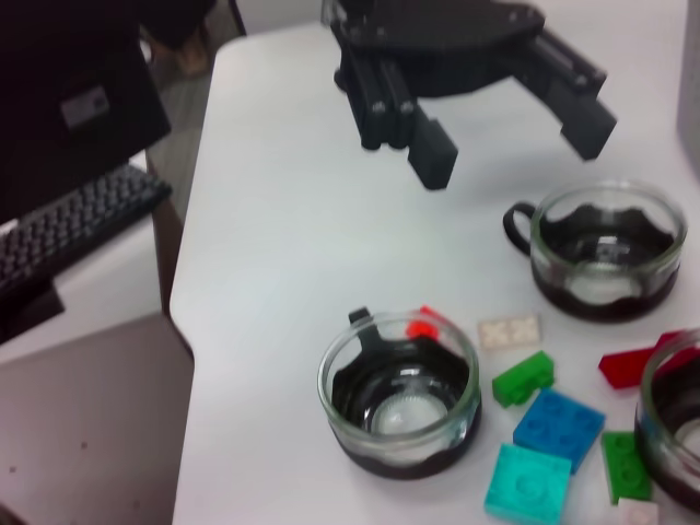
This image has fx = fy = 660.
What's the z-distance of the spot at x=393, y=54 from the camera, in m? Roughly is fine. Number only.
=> 0.34
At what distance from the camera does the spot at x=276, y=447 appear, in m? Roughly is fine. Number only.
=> 0.34
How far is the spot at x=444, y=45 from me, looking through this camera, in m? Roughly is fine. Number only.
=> 0.34
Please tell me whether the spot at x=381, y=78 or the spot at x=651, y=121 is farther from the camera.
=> spot at x=651, y=121
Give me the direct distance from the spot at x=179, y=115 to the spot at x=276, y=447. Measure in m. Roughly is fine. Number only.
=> 1.93
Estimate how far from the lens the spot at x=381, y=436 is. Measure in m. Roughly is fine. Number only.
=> 0.29
